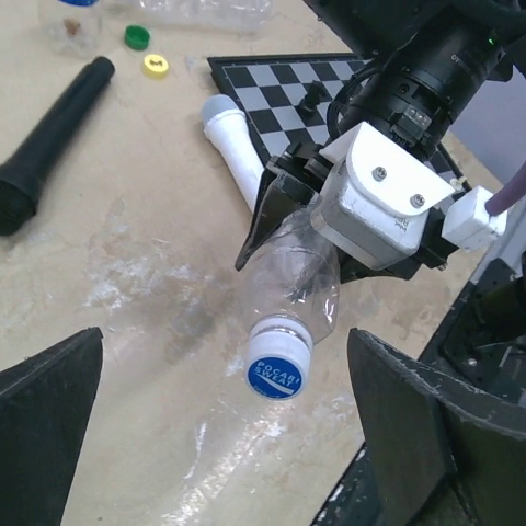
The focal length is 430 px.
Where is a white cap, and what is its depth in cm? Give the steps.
Location: (277, 366)
Edge pixels: (273, 398), (284, 318)
Span in pixels = √((284 - 273)² + (398 - 318)²) = 81 px
True span ≈ 3.7 cm
Depth = focal length × true span / span in pixels = 430 × 3.7 / 81 = 19.6 cm
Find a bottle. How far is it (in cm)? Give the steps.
Location: (289, 289)
Edge pixels: (240, 303), (338, 303)
Span in pixels = 338 - 240 = 98 px
True span ≈ 5.2 cm
Depth = focal length × true span / span in pixels = 430 × 5.2 / 98 = 22.8 cm
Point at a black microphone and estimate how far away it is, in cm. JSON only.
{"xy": [7, 196], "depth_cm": 33.9}
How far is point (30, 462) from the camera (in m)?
0.097
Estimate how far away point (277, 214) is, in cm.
25.9
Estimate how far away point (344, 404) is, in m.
0.420
